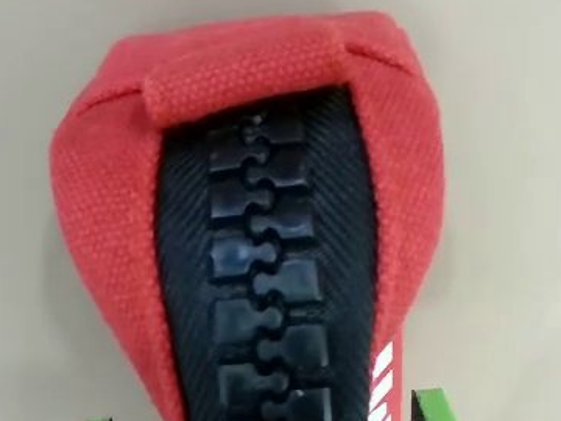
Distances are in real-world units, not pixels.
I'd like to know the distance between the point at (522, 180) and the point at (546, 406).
109 mm

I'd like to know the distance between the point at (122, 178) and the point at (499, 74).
127 mm

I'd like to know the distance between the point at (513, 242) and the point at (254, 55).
136 mm

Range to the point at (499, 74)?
160 mm

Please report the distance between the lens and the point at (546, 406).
217 mm

